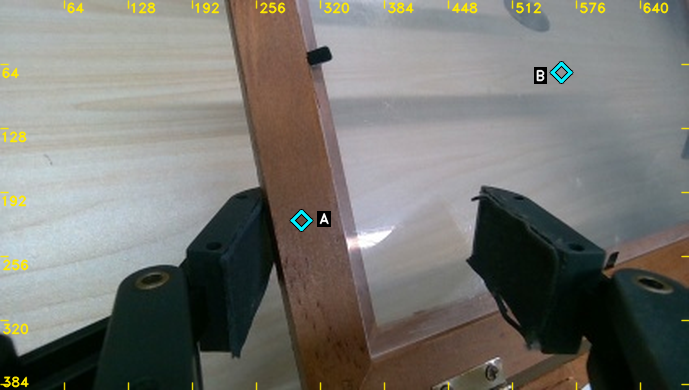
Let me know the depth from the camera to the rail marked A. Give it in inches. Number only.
3.3
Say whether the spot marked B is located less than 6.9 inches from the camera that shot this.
no
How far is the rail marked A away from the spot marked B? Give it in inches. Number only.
12.1
